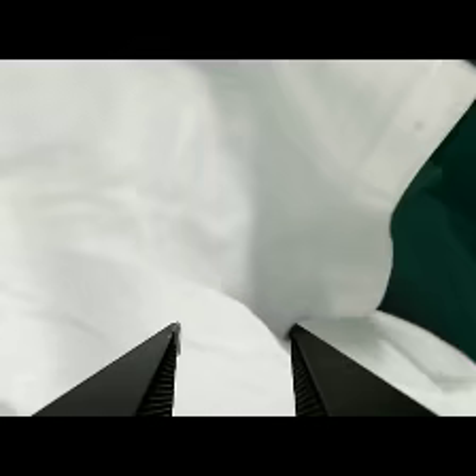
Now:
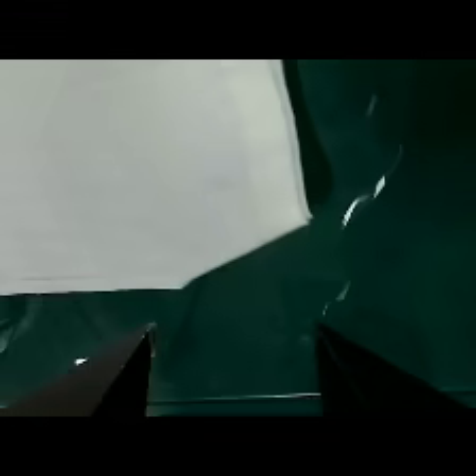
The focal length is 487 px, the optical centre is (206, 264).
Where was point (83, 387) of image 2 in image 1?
on the gripper
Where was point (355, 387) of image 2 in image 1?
on the gripper
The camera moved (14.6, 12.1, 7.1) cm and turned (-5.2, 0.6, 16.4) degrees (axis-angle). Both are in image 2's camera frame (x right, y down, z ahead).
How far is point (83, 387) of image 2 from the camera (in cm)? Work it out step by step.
Match in image 1: it moves with the camera, so can't triangulate
Estimated depth ≈ 11.4 cm
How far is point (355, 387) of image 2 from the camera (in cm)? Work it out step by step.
Match in image 1: it moves with the camera, so can't triangulate
Estimated depth ≈ 13.0 cm
